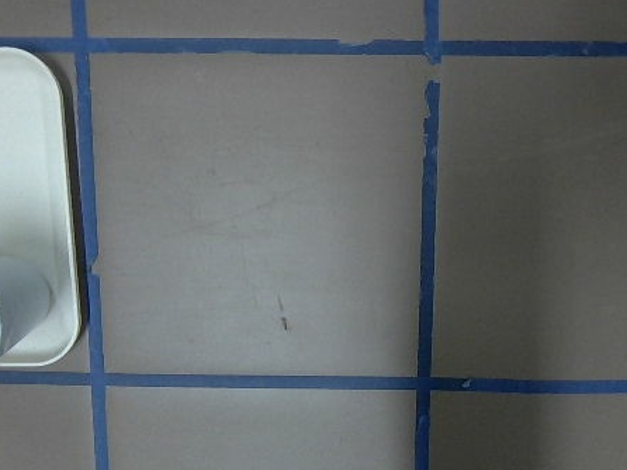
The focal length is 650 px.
* **true distance pixel (x=130, y=320) to pixel (x=544, y=398):** 310 millimeters
* **pixel (x=55, y=389) distance to camera:** 499 millimeters
* **estimated depth of pixel (x=468, y=344):** 466 millimeters
